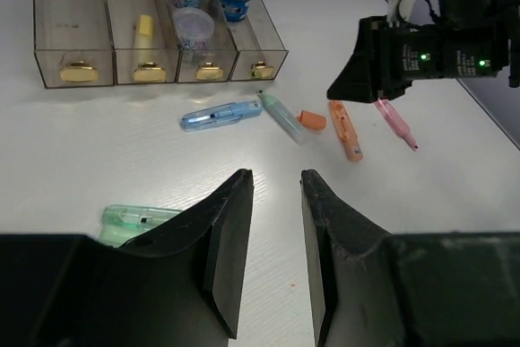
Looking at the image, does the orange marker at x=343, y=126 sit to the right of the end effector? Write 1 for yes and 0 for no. 1
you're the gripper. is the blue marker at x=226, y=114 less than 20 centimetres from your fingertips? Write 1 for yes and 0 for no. 0
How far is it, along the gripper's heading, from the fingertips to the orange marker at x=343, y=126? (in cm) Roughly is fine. 28 centimetres forward.
